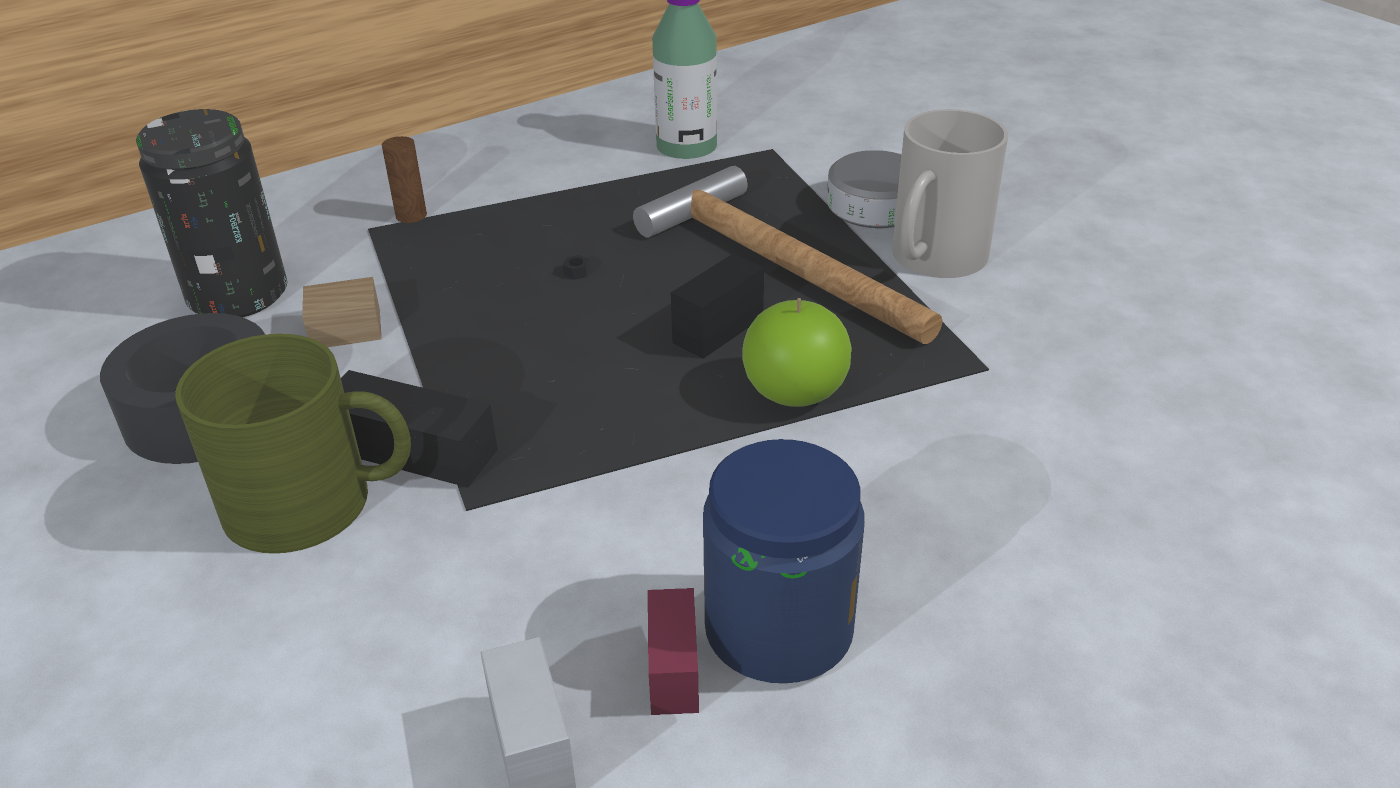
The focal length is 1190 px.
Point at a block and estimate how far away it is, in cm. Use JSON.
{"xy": [342, 312], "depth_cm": 88.5}
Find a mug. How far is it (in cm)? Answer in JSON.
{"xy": [288, 456], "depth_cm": 69.0}
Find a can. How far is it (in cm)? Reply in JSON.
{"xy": [865, 188], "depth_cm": 100.8}
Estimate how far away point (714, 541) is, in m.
0.605
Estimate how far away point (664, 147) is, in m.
1.137
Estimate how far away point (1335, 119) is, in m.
1.181
